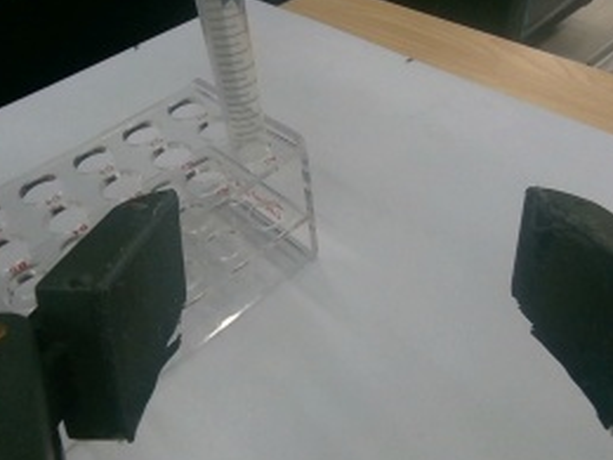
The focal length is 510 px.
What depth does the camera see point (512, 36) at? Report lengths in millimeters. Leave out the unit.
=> 1426
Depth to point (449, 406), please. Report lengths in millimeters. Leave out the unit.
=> 200
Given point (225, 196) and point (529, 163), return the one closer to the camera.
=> point (225, 196)
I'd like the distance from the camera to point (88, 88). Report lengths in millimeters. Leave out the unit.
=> 399
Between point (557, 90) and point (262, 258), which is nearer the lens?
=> point (262, 258)
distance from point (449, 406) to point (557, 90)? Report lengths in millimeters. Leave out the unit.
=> 276
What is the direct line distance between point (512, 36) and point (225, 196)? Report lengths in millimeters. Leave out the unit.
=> 1471
